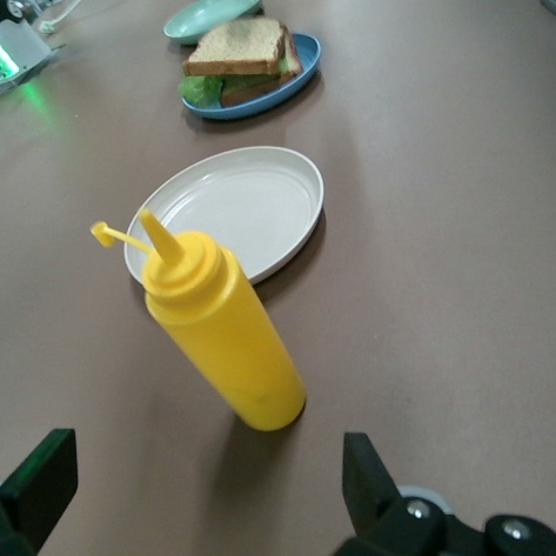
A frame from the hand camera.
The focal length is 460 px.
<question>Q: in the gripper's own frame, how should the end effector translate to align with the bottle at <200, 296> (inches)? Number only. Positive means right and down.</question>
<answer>-0.3, -1.8</answer>
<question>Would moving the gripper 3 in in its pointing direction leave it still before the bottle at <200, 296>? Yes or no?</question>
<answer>No.</answer>
